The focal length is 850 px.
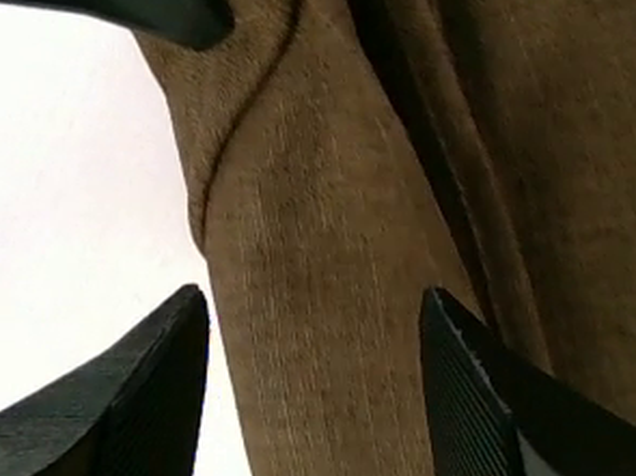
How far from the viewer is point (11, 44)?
0.788 feet

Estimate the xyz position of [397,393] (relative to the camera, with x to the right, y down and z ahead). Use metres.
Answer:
(0.017, 0.033, 0.180)

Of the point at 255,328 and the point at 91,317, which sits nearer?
the point at 255,328

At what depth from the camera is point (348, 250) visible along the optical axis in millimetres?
180

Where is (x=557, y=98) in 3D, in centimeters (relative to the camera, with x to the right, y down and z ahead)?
(4.8, -2.8, 16.8)

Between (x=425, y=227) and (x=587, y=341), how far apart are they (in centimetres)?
4.0

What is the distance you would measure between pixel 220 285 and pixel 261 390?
0.084 feet

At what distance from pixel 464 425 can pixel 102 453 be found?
43 millimetres

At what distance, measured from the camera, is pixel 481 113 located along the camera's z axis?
176 mm

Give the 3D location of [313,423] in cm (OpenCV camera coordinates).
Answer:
(-0.1, 4.0, 18.6)

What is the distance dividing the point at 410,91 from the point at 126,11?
2.37 inches

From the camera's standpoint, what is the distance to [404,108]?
17.6 cm

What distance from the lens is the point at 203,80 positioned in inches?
7.30

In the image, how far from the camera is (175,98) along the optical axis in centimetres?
19.3

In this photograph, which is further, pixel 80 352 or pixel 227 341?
pixel 80 352

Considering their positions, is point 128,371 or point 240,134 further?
point 240,134

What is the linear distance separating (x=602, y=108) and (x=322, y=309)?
7.1 centimetres

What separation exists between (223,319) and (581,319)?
0.259ft

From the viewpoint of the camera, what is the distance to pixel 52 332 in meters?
0.24

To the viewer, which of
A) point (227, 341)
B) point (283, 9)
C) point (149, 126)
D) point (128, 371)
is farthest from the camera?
point (149, 126)

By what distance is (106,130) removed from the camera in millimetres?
227

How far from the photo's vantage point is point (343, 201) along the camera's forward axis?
0.588ft

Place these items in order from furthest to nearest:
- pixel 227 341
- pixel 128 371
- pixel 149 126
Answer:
pixel 149 126, pixel 227 341, pixel 128 371
